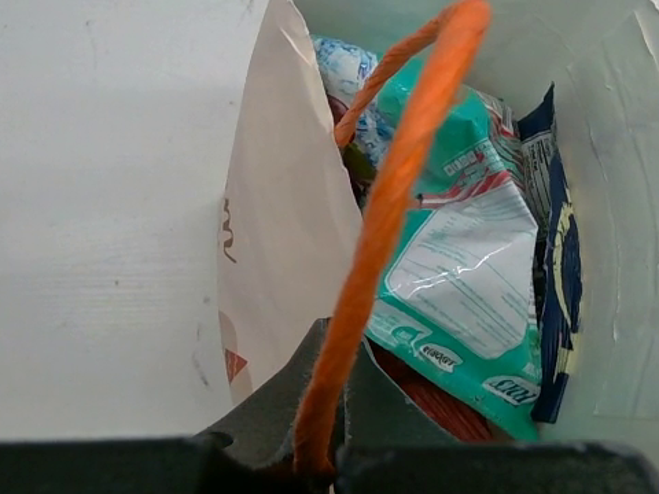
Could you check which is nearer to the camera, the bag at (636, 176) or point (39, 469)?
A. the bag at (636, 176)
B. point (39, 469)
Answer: B.
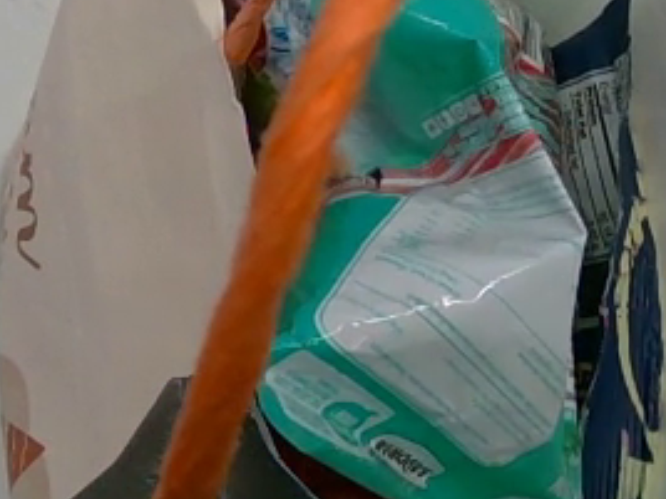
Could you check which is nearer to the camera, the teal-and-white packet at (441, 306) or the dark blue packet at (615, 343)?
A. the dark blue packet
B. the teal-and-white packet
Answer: B.
